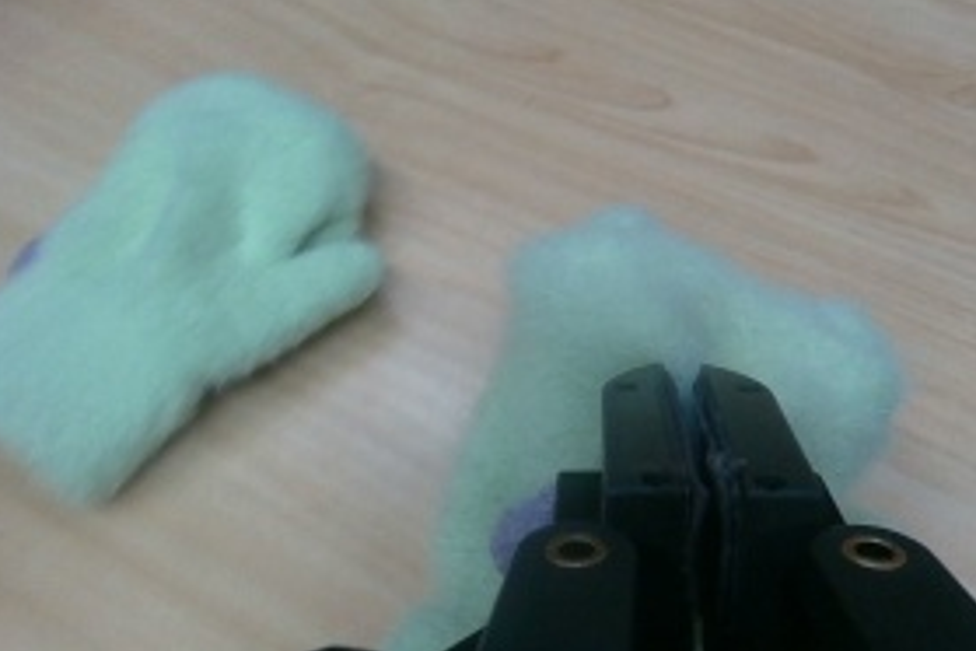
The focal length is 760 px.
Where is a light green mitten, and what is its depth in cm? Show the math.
Pixel: (201, 264)
Edges: (20, 460), (334, 116)
Apparent size = √((334 - 20)² + (460 - 116)²) = 466 px
True size ≈ 10.8 cm
Distance from the camera = focal length · true size / apparent size = 760 · 10.8 / 466 = 17.6 cm
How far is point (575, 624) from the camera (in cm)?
6.1
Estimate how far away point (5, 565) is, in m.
0.162
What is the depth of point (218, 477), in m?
0.175
